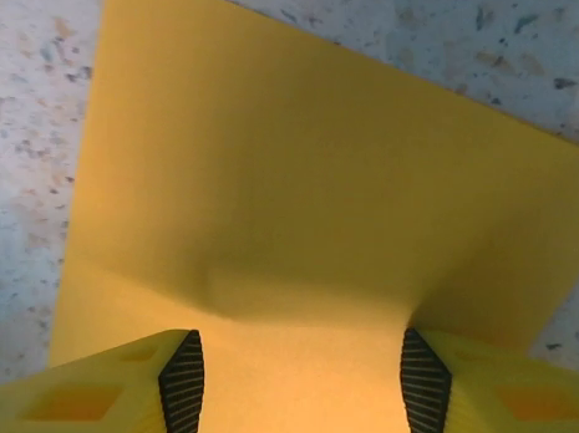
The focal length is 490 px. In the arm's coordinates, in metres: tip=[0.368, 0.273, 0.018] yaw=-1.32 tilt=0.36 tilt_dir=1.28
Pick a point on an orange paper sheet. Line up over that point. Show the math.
Orange paper sheet: pixel (289, 198)
Where the gripper would land: (312, 335)
Offset right in the image ≈ -0.004 m
Offset up in the image ≈ 0.029 m
Image right, in the arm's axes = (cos(yaw), sin(yaw)) = (cos(-1.32), sin(-1.32)) = (0.248, -0.969)
Image up, in the arm's axes = (-sin(yaw), cos(yaw)) = (0.969, 0.248)
Move = offset right × image right + offset up × image up = -0.004 × (0.248, -0.969) + 0.029 × (0.969, 0.248) = (0.027, 0.011) m
Target = tip + move = (0.368, 0.273) + (0.027, 0.011) = (0.395, 0.284) m
Distance to move = √(0.027² + 0.011²) = 0.029 m
Already lined up (within 0.02 m)? 0.029 ≥ 0.02, so no
